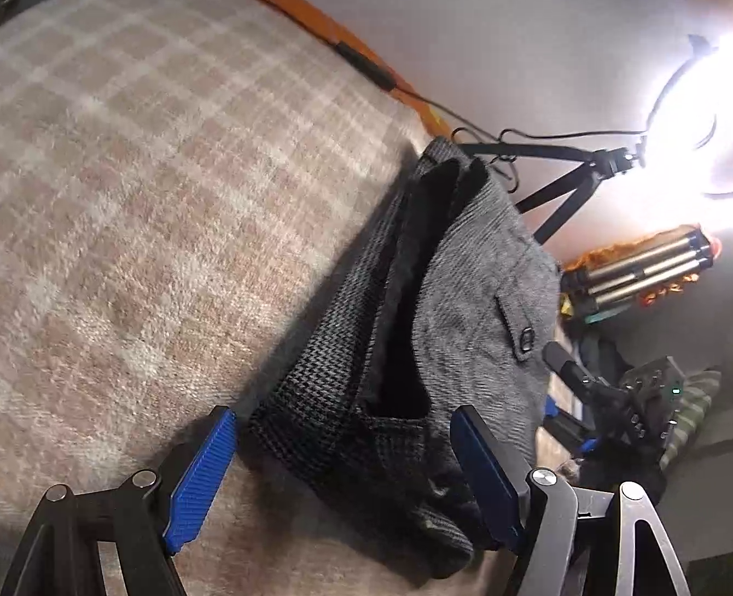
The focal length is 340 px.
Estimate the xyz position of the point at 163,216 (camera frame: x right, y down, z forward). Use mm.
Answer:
(-80, -34, 115)

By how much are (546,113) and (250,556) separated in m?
0.441

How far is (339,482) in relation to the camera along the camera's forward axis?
0.125 meters

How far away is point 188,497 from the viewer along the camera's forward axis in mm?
66

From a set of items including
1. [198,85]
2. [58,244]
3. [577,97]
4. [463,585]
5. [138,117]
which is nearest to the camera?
[58,244]

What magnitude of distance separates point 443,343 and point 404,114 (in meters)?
0.219

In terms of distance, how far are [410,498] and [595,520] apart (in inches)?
3.31

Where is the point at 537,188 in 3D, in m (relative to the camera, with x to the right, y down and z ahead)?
(0.219, -0.141, 0.378)

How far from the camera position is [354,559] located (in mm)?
129

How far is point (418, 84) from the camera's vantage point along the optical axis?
315 millimetres

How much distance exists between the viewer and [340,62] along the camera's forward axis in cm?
24.1

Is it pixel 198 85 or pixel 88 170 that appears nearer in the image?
pixel 88 170

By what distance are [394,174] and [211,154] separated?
132 mm

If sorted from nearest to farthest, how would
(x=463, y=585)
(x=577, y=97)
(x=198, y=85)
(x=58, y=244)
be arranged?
(x=58, y=244), (x=198, y=85), (x=463, y=585), (x=577, y=97)

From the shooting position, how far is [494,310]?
0.191m

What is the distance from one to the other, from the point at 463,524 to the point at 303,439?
0.103m

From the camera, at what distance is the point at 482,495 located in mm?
82

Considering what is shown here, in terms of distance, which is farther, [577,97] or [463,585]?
[577,97]

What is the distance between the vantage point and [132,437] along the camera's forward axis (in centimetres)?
8.6

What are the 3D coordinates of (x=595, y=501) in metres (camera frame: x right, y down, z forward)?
(0.061, 0.051, 0.061)

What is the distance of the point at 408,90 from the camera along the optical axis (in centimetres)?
31.3

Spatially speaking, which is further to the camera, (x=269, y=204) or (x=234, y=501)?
(x=269, y=204)
